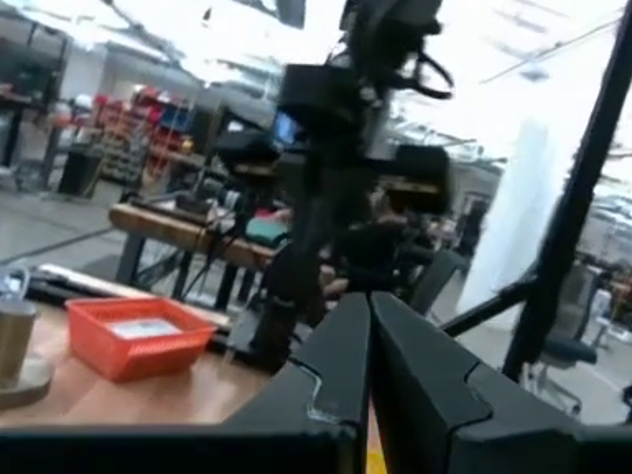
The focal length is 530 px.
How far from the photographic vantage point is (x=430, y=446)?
0.217 feet

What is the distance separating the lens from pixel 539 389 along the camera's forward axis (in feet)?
2.637

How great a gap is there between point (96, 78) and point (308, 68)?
5174mm

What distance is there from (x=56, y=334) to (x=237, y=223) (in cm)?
135.5

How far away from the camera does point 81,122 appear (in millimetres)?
4961

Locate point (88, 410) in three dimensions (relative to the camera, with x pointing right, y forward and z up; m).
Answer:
(-0.226, 0.534, -0.172)

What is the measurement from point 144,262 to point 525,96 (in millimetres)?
3638

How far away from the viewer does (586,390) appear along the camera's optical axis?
3848 millimetres

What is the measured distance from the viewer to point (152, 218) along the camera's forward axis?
1905 millimetres

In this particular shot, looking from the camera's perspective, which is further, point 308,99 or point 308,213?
point 308,213

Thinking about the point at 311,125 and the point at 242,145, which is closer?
the point at 311,125

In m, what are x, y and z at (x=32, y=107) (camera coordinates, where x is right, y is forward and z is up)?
(-2.635, 4.969, 1.202)

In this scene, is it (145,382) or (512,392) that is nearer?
(512,392)

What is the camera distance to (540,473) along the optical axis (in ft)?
0.130

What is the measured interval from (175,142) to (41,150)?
50.14 inches

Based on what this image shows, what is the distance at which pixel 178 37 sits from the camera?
16.027ft

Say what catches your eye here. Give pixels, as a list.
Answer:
- orange tray (135,334)

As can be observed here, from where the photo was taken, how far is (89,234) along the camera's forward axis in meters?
4.486
